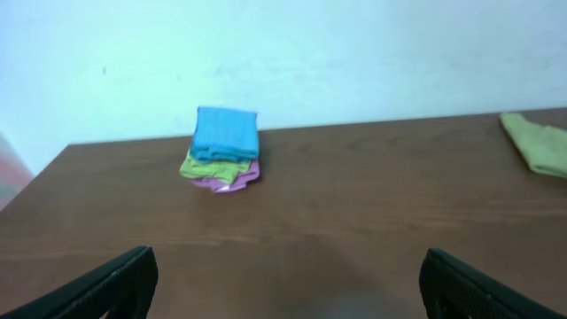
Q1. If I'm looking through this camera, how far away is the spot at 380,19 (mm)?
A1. About 637 millimetres.

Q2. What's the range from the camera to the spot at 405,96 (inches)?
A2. It's about 28.9 inches away.

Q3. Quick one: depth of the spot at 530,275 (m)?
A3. The depth is 0.392 metres.

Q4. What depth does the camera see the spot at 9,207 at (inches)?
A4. It's 22.6 inches away.

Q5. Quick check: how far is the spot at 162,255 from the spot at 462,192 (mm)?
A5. It's about 533 millimetres.

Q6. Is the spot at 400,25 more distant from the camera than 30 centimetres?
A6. Yes.

